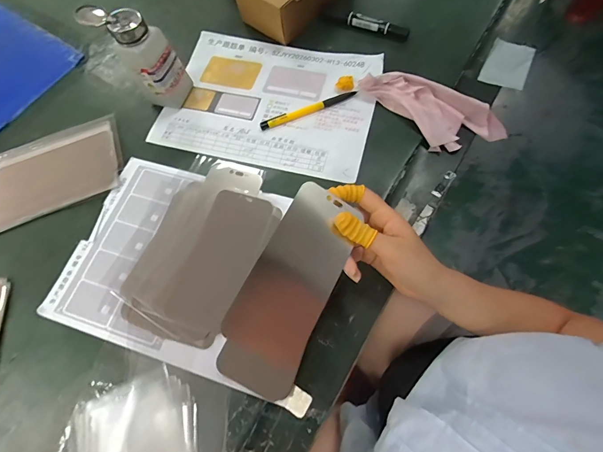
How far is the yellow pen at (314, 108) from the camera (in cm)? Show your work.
Opposite edges: (260, 127), (356, 93)
True span across the line of sight ~ 14.0 cm
Span in the image = sqrt((356 - 260)**2 + (127 - 93)**2) = 102 px
Focal length ~ 340 px
Distance from the camera = focal length * true span / span in the image = 340 * 14.0 / 102 = 46.7 cm
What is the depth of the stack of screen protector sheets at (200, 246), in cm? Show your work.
Opposite edges: (253, 173), (160, 332)
True span across the line of sight ~ 21.8 cm
Span in the image = sqrt((253 - 160)**2 + (332 - 173)**2) = 184 px
Distance from the camera = focal length * true span / span in the image = 340 * 21.8 / 184 = 40.3 cm
